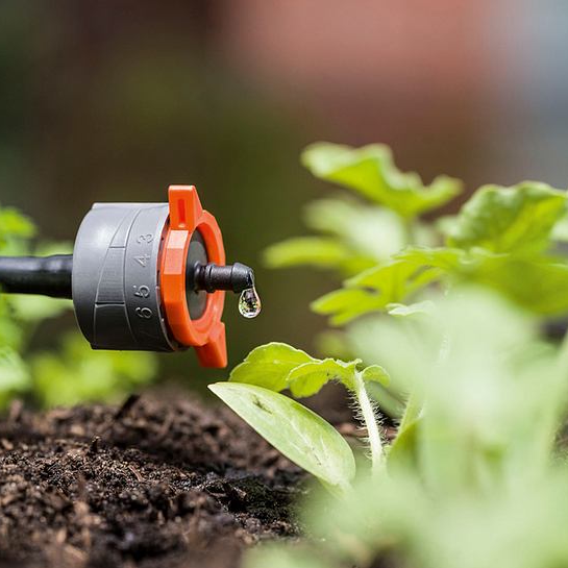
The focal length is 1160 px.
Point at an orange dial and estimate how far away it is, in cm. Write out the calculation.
Position in the image: (176, 277)
Endpoints: (180, 186), (203, 365)
Apparent size = sqrt((203 - 180)**2 + (365 - 186)**2) = 180 px
True size ~ 3.0 cm
Distance = focal length * true size / apparent size = 1160 * 3.0 / 180 = 19.3 cm
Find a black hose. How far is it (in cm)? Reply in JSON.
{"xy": [32, 274], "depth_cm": 20.4}
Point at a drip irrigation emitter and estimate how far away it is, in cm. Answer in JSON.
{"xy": [119, 292], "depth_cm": 19.1}
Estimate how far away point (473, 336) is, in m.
0.152
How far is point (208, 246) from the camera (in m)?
0.209
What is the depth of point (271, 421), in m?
0.185
